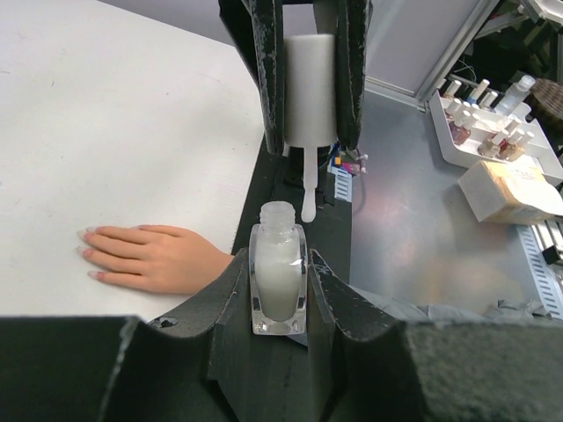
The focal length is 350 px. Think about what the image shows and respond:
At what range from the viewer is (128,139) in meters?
0.518

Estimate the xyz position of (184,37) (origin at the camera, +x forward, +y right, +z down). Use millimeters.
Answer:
(709, -206, -371)

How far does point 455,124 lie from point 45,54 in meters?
0.778

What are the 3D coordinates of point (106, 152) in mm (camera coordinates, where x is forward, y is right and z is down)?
(494, -255, -92)

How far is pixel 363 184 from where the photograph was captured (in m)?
0.600

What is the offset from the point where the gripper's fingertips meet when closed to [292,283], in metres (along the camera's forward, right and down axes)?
(-0.034, 0.005, 0.005)

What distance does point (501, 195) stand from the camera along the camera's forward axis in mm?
565

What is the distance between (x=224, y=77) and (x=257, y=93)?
0.071 meters

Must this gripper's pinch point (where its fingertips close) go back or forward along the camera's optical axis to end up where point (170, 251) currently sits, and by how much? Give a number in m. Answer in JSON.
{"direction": "forward", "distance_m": 0.246}

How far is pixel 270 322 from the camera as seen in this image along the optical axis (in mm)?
123

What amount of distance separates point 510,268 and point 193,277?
519 millimetres

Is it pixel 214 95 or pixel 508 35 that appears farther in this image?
pixel 508 35

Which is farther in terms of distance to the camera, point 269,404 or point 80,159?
point 80,159

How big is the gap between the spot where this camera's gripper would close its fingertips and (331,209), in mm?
396

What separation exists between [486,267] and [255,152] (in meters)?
0.425

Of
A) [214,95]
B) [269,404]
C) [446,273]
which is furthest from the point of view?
[214,95]

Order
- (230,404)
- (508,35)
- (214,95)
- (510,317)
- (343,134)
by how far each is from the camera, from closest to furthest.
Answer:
1. (230,404)
2. (343,134)
3. (510,317)
4. (214,95)
5. (508,35)

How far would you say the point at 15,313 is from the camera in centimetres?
35.0

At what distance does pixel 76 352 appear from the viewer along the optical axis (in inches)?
1.25

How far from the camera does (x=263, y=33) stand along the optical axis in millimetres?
92

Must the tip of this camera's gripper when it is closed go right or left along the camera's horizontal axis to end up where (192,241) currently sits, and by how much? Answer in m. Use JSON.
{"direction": "left", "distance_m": 0.108}

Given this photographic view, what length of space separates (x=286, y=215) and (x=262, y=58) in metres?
0.048

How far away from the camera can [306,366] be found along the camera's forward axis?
1.287 ft

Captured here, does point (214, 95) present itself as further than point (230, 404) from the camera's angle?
Yes

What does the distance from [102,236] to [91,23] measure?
1.607 ft

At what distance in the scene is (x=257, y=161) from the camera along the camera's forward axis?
564mm

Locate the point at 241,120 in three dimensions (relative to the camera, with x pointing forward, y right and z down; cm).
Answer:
(61.1, -7.5, -17.1)
